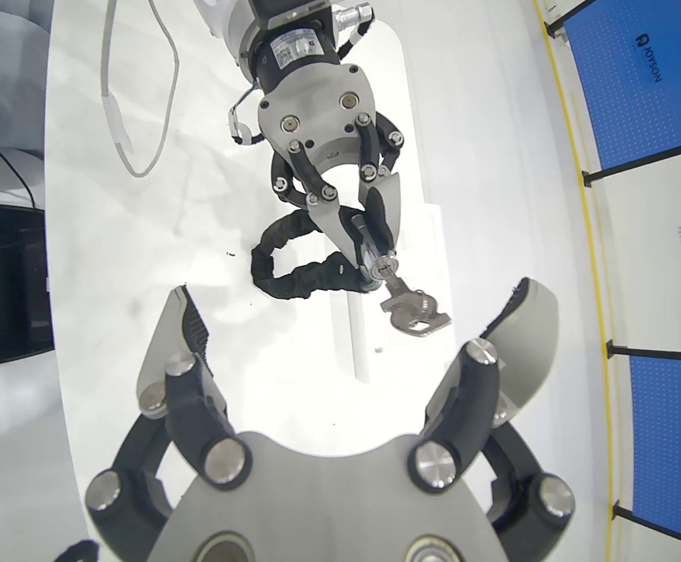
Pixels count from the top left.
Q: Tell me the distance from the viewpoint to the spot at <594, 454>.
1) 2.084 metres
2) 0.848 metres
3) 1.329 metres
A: 1
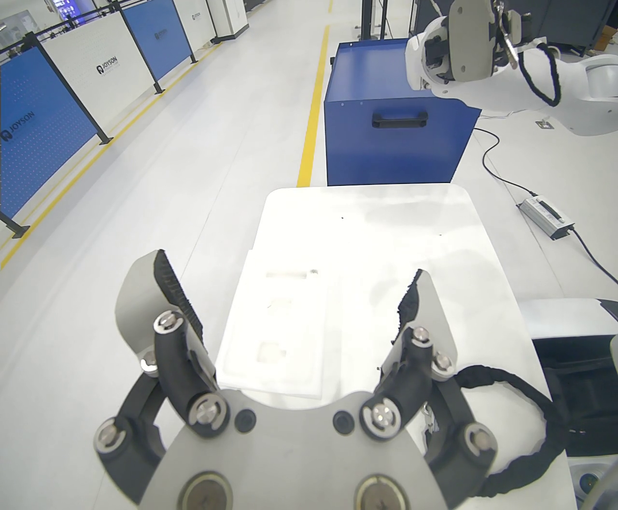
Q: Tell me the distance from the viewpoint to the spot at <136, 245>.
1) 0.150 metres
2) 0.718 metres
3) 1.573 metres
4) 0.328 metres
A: 3
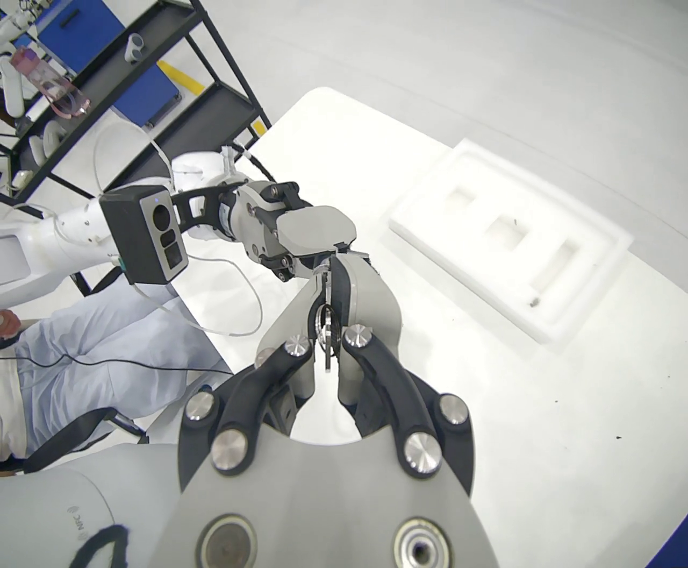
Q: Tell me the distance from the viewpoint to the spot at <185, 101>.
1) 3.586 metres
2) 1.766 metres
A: 2
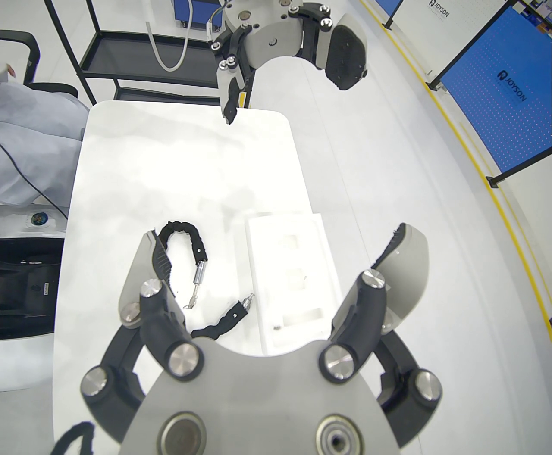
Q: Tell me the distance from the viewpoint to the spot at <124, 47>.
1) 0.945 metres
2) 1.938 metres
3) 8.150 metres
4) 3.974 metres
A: 1
